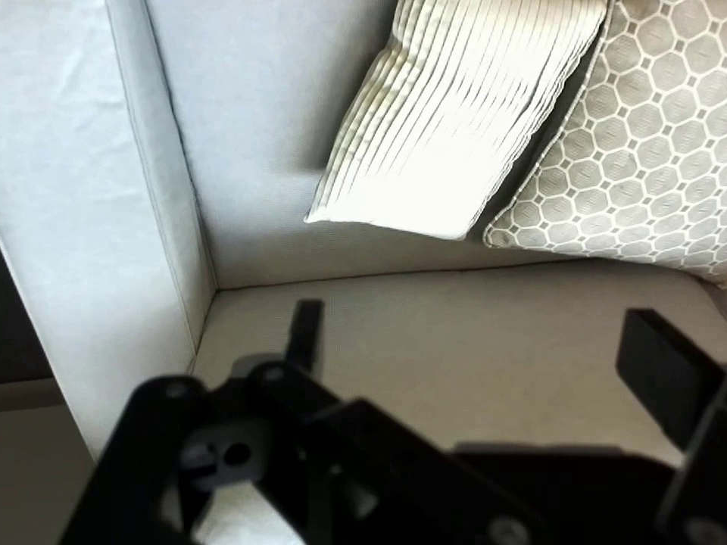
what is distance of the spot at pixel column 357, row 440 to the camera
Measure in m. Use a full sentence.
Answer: The camera is separated from the spot at pixel column 357, row 440 by 0.089 m.
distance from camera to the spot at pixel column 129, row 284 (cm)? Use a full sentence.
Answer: In camera coordinates, the spot at pixel column 129, row 284 has a depth of 83.8 cm.
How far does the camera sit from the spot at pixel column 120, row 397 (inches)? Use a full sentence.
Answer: The spot at pixel column 120, row 397 has a depth from the camera of 37.0 in.
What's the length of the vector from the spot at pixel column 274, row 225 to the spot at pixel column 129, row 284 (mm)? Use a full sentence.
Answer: distance from the spot at pixel column 274, row 225 to the spot at pixel column 129, row 284 is roughly 242 mm
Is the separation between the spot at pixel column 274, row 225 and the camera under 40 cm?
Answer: no
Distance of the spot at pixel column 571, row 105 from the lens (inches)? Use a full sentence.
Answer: Looking through the camera, the spot at pixel column 571, row 105 is about 31.0 in away.
